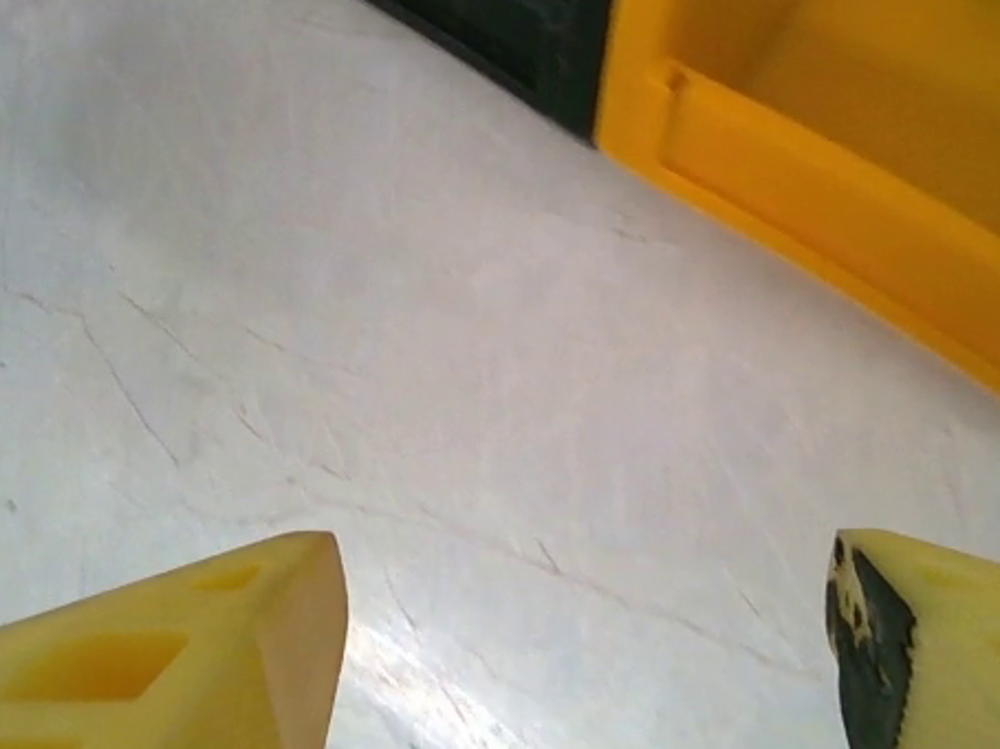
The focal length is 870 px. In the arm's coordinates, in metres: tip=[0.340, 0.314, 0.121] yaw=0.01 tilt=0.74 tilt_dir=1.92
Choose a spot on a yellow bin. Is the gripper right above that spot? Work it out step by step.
Yellow bin: pixel (868, 236)
Spot straight below the gripper: (723, 513)
Offset right in the picture ≈ 0.034 m
Offset up in the picture ≈ 0.050 m
Picture right, in the arm's axes = (cos(yaw), sin(yaw)) = (cos(0.01), sin(0.01)) = (1.000, 0.010)
Picture up, in the arm's axes = (-sin(yaw), cos(yaw)) = (-0.010, 1.000)
Move = offset right × picture right + offset up × picture up = 0.034 × (1.000, 0.010) + 0.050 × (-0.010, 1.000) = (0.034, 0.050) m
New position = tip + move = (0.340, 0.314) + (0.034, 0.050) = (0.374, 0.364) m
Length of the move = √(0.034² + 0.050²) = 0.060 m
Lined up (within 0.02 m)? 0.060 ≥ 0.02, so no
